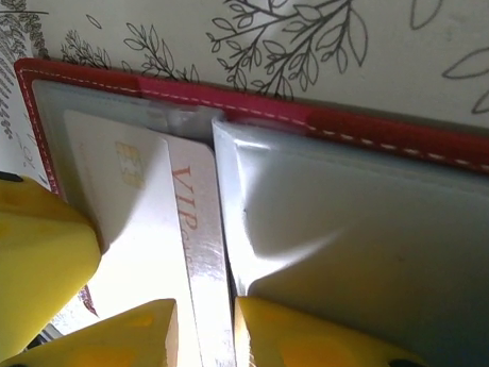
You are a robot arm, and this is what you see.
The gripper should point straight at the small red card holder located at x=467, y=151. How far must it move in each in-plane direction in metres? -> Right 0.033 m; up 0.050 m
